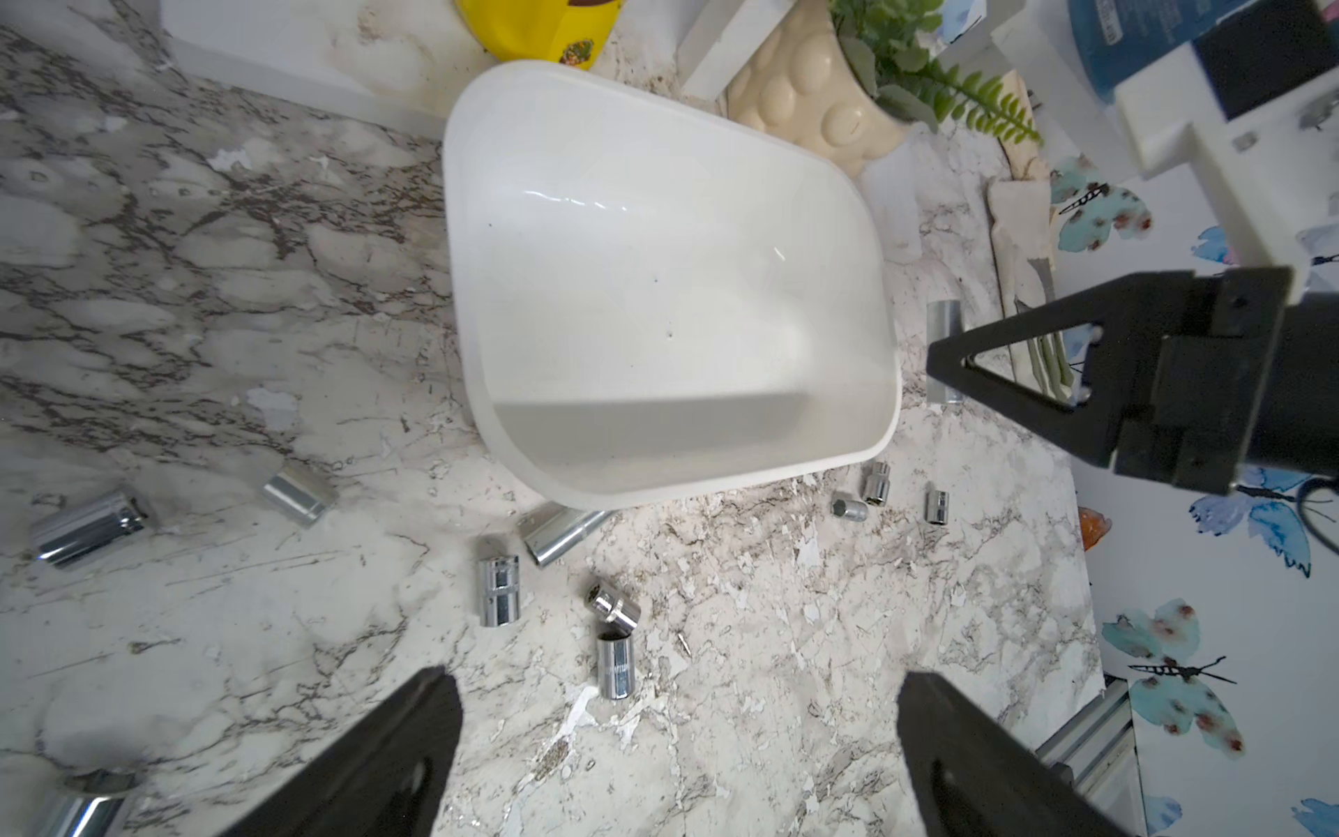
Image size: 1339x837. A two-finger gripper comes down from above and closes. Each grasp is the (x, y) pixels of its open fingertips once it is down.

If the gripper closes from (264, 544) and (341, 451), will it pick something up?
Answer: Yes

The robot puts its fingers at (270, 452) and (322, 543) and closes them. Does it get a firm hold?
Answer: Yes

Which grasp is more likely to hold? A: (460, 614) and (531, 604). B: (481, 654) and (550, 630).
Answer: A

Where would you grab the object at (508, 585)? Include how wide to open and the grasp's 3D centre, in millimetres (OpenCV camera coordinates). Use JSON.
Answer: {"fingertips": [[416, 607], [563, 580]], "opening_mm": 62, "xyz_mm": [-80, 69, 208]}

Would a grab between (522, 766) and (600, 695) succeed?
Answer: No

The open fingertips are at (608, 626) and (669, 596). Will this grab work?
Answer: No

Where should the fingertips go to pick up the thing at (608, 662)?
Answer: [[598, 717], [622, 559]]

